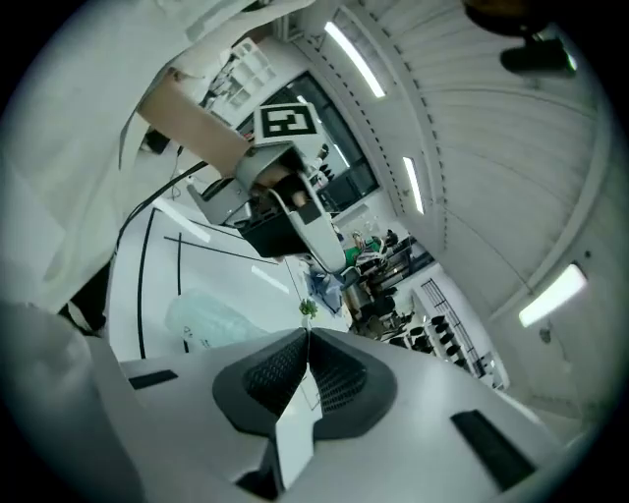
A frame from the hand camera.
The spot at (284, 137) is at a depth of 0.11 metres.
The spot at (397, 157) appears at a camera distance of 2.64 metres.
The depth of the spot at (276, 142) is 0.11 metres.
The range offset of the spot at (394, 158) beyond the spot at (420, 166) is 0.64 metres.
